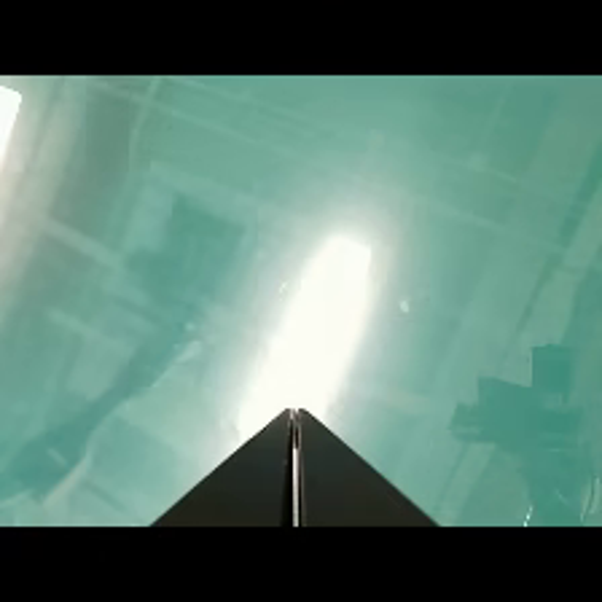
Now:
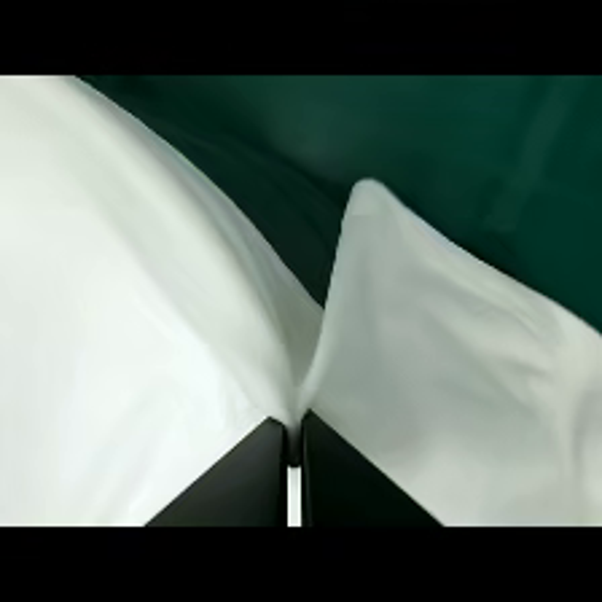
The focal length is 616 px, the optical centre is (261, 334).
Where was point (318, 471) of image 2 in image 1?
on the gripper
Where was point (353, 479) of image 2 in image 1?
on the gripper
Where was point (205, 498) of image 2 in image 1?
on the gripper
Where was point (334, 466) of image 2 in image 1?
on the gripper
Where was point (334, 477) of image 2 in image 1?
on the gripper
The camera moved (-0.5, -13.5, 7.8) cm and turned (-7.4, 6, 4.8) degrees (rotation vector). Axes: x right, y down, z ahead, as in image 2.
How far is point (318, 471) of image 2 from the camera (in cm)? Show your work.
Same point in image 1: it moves with the camera, so can't triangulate
Depth by eye: about 12.7 cm
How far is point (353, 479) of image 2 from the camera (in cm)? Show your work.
Same point in image 1: it moves with the camera, so can't triangulate
Depth by eye: about 12.0 cm
